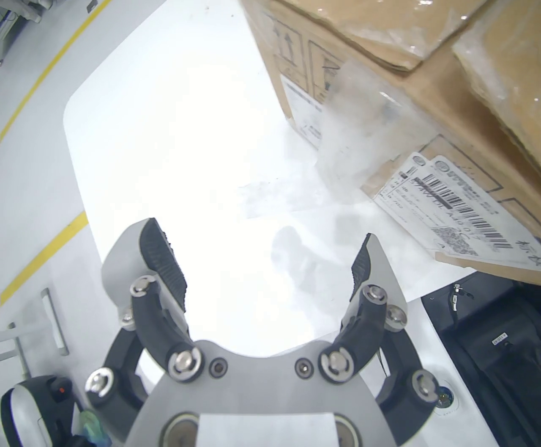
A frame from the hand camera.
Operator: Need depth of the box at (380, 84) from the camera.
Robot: About 82 mm
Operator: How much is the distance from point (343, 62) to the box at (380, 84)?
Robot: About 22 mm
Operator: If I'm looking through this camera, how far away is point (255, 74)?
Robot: About 270 mm
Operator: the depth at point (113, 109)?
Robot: About 347 mm
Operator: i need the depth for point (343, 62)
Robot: About 90 mm
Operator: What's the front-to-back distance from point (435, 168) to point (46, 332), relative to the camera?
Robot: About 1207 mm
